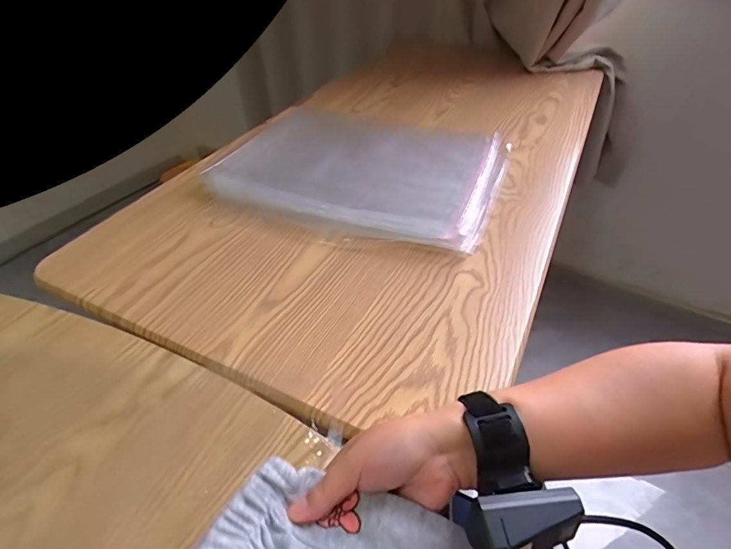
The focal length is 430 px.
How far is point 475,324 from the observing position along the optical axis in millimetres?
460

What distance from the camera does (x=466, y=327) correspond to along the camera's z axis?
17.99 inches

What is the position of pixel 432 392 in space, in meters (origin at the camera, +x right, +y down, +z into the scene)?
(0.063, 0.111, 0.401)

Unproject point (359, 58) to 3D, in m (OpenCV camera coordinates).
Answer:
(-0.020, -0.690, 1.365)

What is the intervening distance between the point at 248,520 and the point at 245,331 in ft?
0.731

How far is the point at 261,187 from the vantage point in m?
0.648

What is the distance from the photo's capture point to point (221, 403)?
1.315 ft

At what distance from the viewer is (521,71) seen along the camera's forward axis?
1097mm

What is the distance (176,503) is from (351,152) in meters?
0.569

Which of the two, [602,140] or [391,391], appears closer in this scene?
[391,391]

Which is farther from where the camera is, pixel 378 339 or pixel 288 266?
pixel 288 266

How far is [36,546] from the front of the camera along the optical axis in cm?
31.7

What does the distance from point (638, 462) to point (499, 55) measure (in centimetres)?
113.2

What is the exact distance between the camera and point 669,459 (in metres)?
0.292

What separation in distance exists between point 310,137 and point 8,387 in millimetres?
565

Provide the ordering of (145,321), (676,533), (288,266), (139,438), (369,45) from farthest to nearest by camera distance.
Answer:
(369,45)
(676,533)
(288,266)
(145,321)
(139,438)

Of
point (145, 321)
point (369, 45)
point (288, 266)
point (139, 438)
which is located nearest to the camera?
point (139, 438)

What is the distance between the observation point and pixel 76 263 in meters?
0.553

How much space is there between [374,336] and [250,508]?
21.6 centimetres

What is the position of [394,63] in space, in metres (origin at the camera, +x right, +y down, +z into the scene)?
(0.090, -0.662, 1.339)

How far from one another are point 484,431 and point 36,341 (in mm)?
473

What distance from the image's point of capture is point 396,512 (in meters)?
0.284

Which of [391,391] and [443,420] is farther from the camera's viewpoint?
[391,391]
